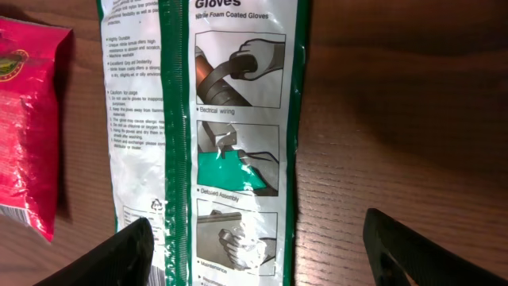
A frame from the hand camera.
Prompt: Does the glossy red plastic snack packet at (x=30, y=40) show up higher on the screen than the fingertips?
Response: yes

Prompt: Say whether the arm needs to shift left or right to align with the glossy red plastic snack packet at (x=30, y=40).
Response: left

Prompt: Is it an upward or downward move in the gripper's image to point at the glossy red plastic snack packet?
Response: up

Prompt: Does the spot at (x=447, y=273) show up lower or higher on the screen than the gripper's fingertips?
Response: lower

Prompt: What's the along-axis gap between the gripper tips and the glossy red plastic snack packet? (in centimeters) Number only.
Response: 12.0

